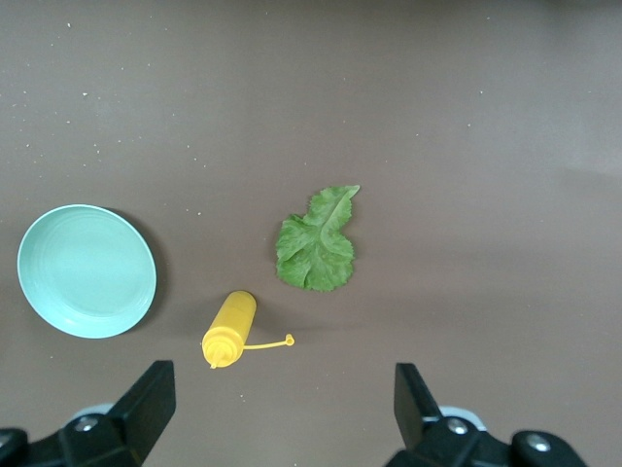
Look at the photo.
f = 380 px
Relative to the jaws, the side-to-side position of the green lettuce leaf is 2 cm right.
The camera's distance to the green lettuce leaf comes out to 54 cm.
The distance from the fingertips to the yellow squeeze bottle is 29 cm.
